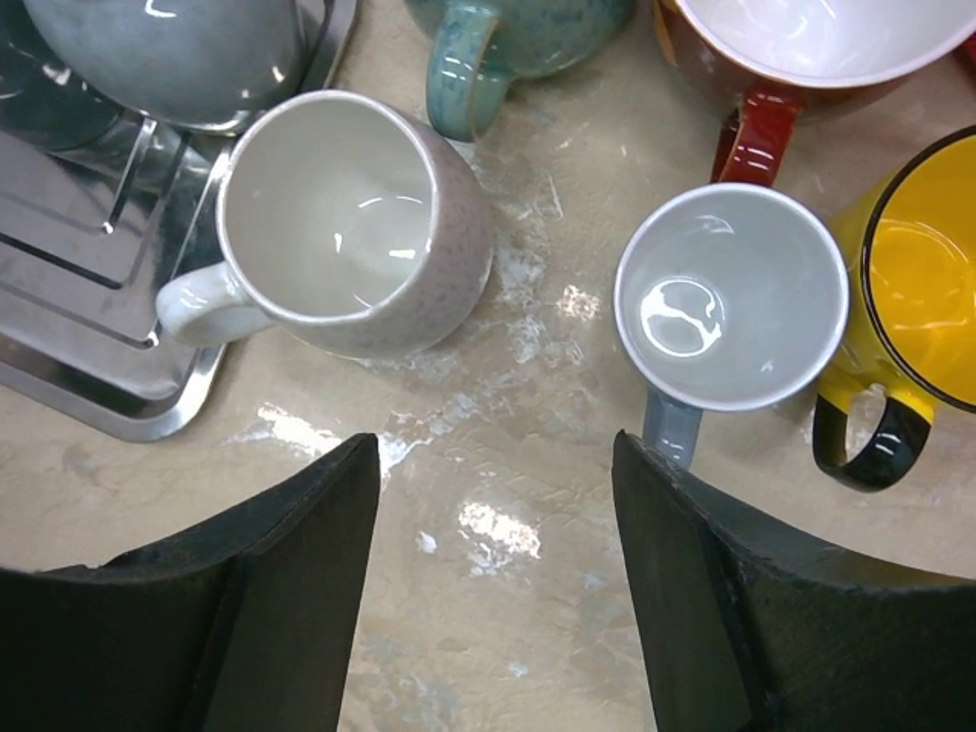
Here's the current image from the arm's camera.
Input: what move in the camera's directions, left/right, up/down and forward/back, gets the small white cup at (729, 288) to where the mug at (357, 235) is? I need it in centimeters.
Output: left by 15.7 cm; up by 3.3 cm; forward by 5.3 cm
Input: Compared with the handle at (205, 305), is the small white cup further right or left in the photo?
Output: right
Input: Would a finger opening of 5 cm be too small for the small white cup?
Output: yes
Input: Quick one: the mug wider than 20 cm?
Output: no
